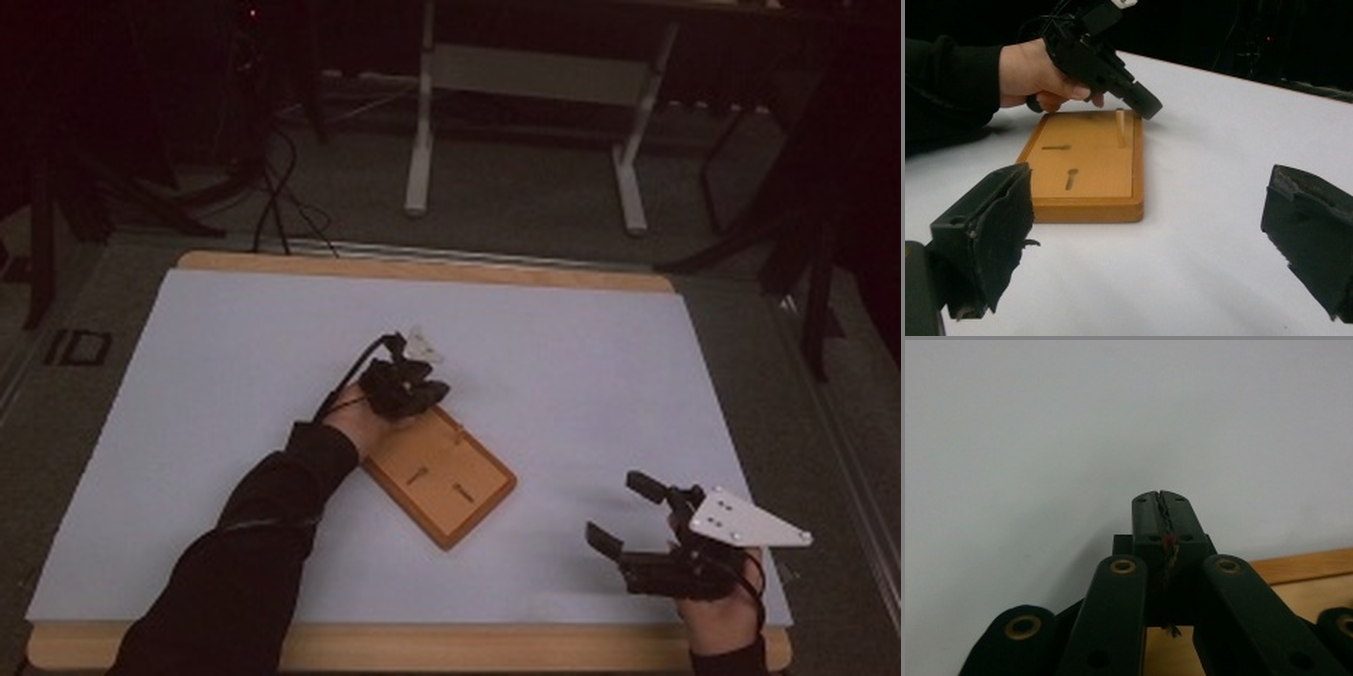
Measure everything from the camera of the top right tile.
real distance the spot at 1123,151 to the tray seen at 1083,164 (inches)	1.7
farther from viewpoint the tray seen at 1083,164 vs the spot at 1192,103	spot at 1192,103
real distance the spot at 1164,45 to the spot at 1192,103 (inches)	56.7
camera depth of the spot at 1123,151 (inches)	11.8
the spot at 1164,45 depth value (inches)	68.3
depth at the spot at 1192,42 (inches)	65.3
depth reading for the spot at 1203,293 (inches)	7.6
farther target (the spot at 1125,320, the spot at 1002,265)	spot at 1125,320
